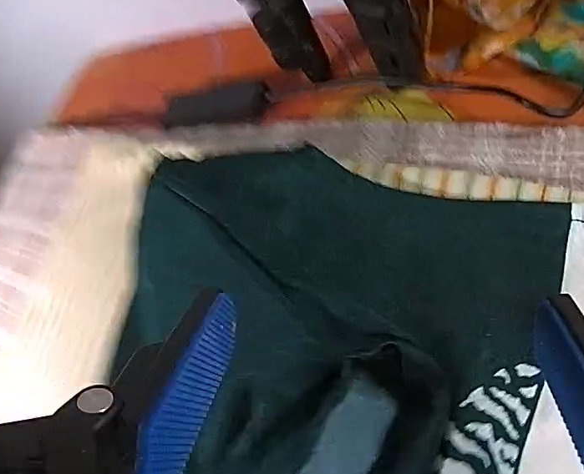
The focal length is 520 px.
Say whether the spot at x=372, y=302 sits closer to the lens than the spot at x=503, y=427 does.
No
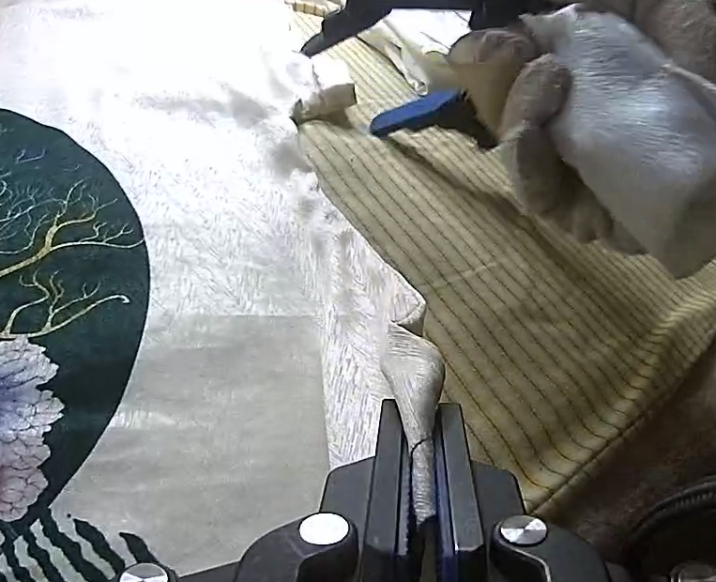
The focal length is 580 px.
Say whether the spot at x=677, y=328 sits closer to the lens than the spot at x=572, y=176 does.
No
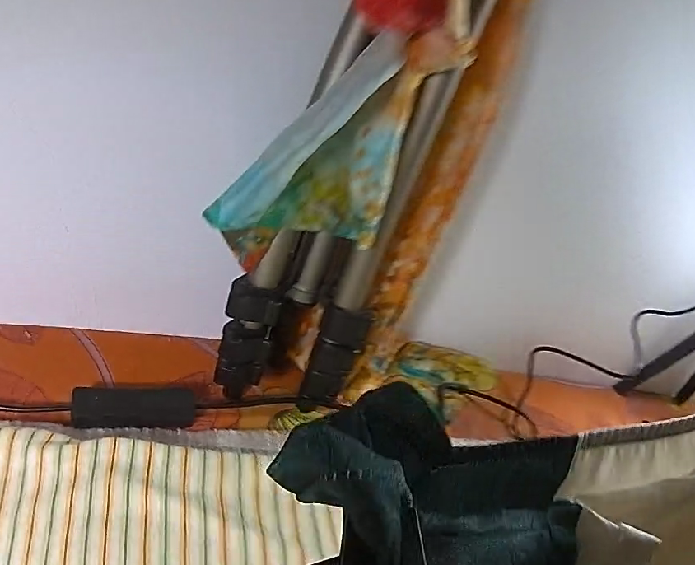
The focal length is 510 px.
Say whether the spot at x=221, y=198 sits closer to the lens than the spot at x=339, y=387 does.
Yes
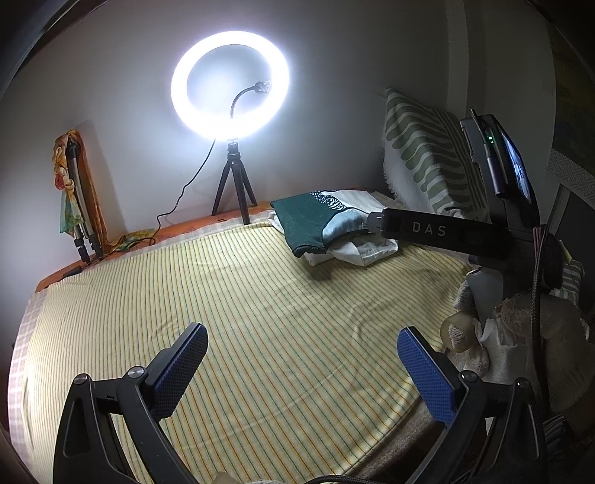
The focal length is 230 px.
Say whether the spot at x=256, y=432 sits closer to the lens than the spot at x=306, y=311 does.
Yes
